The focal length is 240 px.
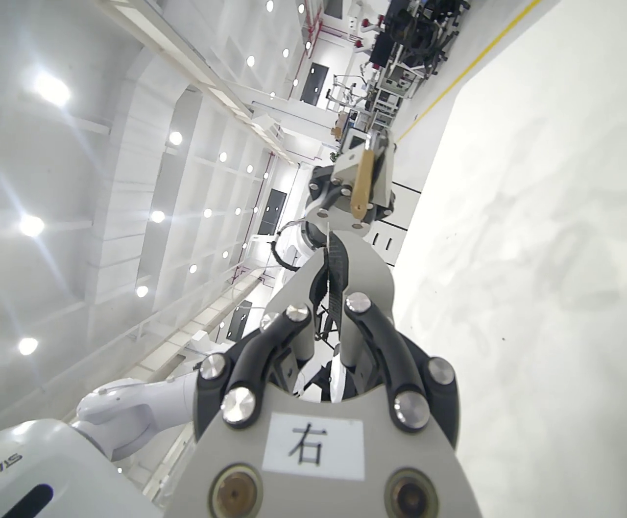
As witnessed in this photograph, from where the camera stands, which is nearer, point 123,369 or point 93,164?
point 93,164

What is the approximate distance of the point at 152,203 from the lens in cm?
400.5

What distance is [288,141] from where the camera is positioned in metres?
6.290

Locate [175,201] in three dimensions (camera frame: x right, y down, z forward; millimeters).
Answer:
(-2536, -843, 4215)

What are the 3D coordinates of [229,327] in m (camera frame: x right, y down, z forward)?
(-2.232, 2.161, 6.193)

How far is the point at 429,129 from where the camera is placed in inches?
120.17

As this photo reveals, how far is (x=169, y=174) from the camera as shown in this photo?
4041 millimetres

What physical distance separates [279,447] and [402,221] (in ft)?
7.596

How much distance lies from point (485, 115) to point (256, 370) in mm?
524

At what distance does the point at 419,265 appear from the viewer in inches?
18.91

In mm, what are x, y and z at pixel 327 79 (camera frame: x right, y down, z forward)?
(400, -4457, 6046)

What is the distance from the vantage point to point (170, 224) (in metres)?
4.295

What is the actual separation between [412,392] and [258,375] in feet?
0.139

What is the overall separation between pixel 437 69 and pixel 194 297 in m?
6.808

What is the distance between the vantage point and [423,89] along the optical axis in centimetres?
404.4

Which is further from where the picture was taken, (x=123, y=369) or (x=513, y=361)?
(x=123, y=369)

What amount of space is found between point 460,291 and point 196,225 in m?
5.499

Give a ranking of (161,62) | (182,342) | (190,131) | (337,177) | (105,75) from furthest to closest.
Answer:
(182,342) → (190,131) → (161,62) → (105,75) → (337,177)

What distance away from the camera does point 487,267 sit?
28.4 centimetres

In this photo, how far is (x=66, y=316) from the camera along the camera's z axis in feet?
10.074

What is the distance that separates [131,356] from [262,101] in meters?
6.027

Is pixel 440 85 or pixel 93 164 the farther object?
pixel 440 85

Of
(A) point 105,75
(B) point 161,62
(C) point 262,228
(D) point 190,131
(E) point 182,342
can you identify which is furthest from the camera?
(C) point 262,228
